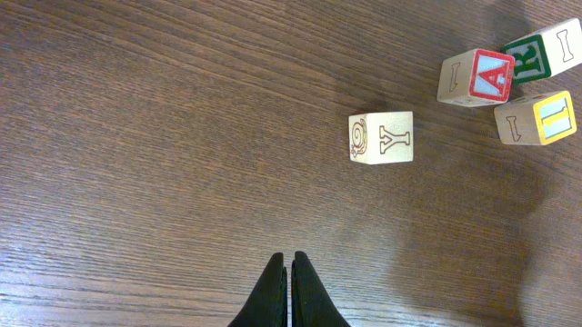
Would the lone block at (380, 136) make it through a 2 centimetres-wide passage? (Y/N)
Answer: N
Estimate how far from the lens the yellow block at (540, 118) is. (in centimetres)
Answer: 19.4 centimetres
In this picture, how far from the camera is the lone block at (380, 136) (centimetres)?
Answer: 17.5 centimetres
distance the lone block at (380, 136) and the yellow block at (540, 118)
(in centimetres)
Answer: 11.5 centimetres
